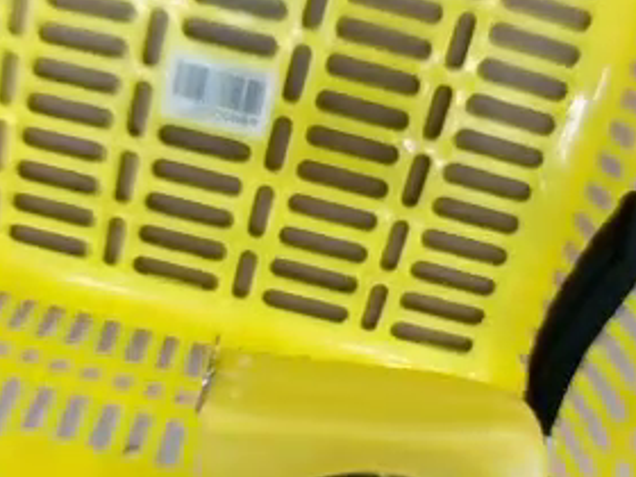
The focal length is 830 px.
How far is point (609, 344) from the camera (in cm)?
25.8
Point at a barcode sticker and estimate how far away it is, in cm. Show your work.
Location: (207, 91)
Endpoints: (168, 84), (270, 106)
Apparent span = sqrt((270 - 168)^2 + (106 - 84)^2) = 104 px
Actual span: about 3.6 cm
Distance = focal length * actual span / apparent span = 830 * 3.6 / 104 = 28.7 cm
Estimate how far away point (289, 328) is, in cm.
30.8
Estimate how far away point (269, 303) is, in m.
0.305
